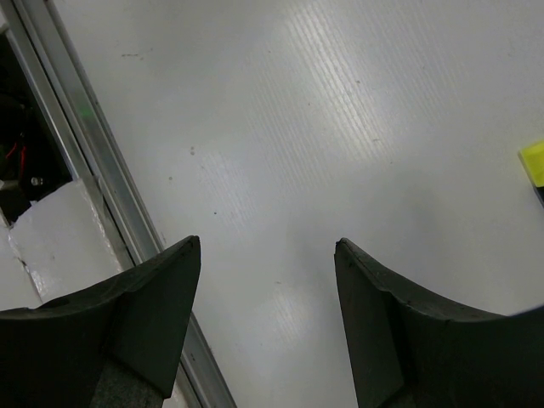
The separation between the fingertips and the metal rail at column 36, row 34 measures 44 centimeters.
